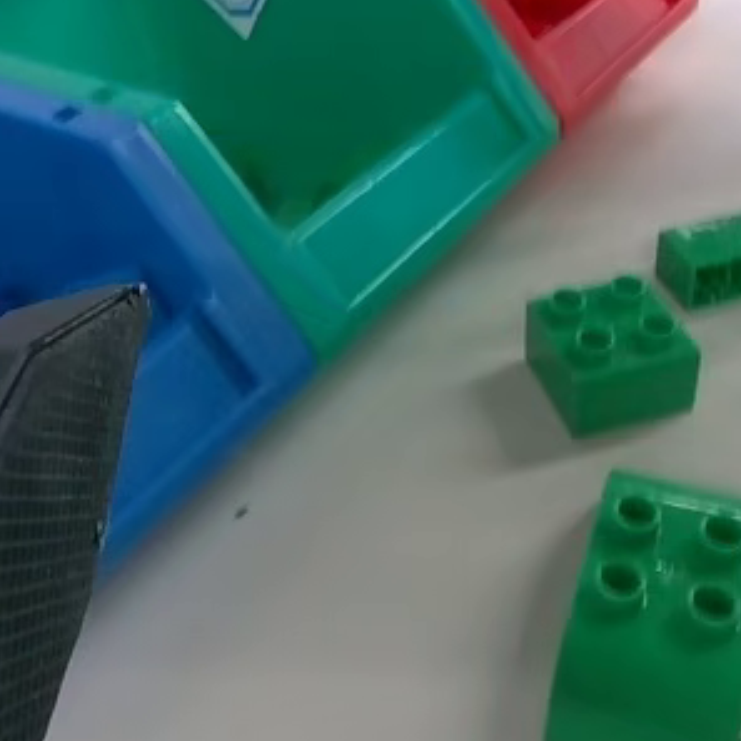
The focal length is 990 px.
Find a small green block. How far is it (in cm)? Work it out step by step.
Position in the image: (737, 258)
Endpoints: (718, 221), (734, 297)
Apparent size = √((734 - 718)² + (297 - 221)²) = 78 px
Actual size ≈ 2.1 cm
Distance = focal length · actual size / apparent size = 990 · 2.1 / 78 = 26.7 cm
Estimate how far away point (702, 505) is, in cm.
18.6
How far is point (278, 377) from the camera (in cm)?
20.1
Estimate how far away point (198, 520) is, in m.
0.221
